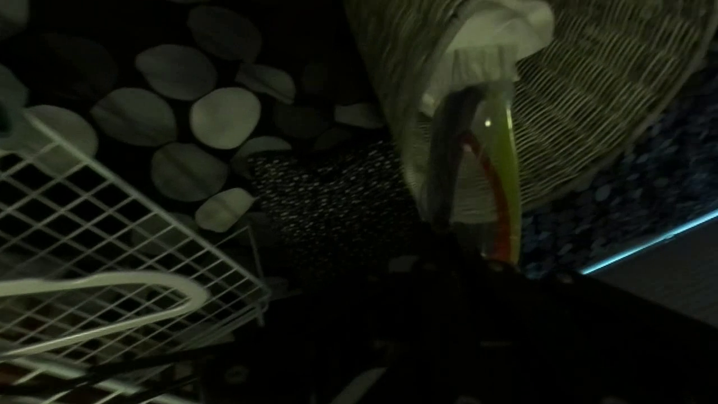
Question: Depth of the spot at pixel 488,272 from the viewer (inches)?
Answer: Looks like 5 in.

